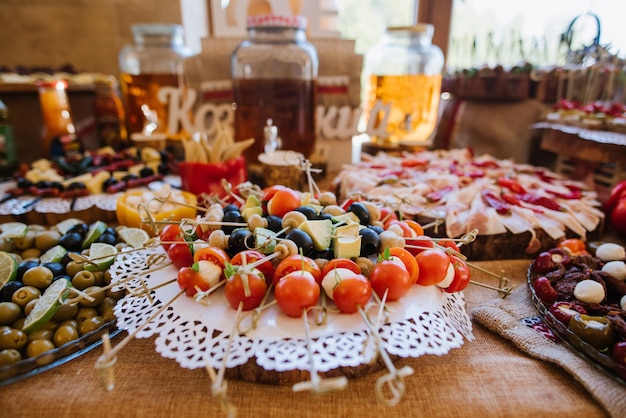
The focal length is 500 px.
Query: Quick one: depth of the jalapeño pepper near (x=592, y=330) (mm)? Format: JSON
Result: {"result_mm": 439}
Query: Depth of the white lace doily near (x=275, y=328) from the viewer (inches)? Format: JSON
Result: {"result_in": 16.3}
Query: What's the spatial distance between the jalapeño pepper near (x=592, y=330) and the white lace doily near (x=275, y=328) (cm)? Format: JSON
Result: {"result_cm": 27.8}
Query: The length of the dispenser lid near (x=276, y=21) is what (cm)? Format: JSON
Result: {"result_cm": 10.4}
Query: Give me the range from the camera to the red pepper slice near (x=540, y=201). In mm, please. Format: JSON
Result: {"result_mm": 730}
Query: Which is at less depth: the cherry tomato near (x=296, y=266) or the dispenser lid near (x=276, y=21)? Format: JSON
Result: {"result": "cherry tomato"}
